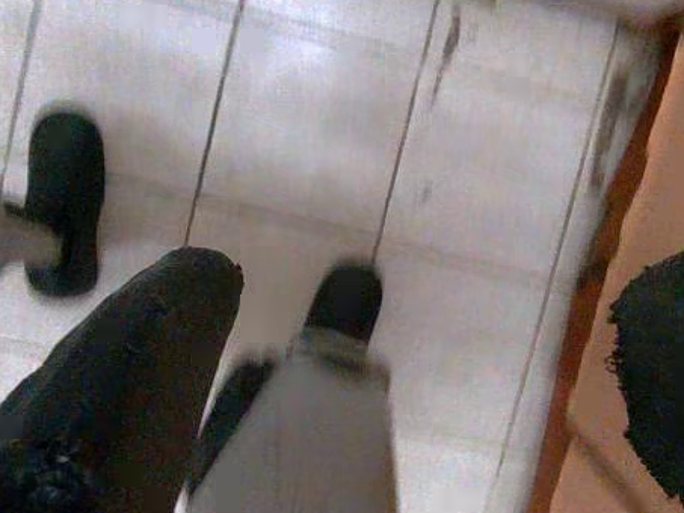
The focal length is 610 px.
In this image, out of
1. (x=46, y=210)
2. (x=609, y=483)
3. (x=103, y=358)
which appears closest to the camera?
(x=103, y=358)

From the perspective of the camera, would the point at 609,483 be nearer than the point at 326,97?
Yes

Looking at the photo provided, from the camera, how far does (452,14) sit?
1.914ft

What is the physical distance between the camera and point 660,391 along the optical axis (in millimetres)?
83

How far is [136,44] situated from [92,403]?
609mm

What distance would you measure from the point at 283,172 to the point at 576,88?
1.023 feet

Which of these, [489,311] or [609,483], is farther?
[489,311]

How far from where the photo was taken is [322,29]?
595 mm

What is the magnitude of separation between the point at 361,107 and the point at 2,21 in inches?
14.11

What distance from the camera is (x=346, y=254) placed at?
0.635 meters

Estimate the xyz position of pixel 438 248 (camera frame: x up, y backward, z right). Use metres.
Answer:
(0.009, -0.633, 0.101)

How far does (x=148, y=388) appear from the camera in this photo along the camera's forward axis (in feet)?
0.239

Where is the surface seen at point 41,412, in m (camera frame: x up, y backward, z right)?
(-0.015, -0.063, -0.030)

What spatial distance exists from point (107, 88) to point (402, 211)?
0.319 meters

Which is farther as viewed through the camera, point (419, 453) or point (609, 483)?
point (419, 453)

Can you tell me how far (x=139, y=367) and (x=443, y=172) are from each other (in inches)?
22.50

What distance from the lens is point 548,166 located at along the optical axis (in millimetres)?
617

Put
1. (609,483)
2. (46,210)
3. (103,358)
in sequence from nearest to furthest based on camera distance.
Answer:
(103,358) < (609,483) < (46,210)

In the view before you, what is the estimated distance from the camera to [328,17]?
23.32 inches

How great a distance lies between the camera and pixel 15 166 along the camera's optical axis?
0.623 m

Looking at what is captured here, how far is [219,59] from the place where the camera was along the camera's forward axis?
1.978 feet

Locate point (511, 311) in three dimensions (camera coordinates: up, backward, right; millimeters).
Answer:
(-59, -643, 181)

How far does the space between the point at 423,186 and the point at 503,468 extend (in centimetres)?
32.6
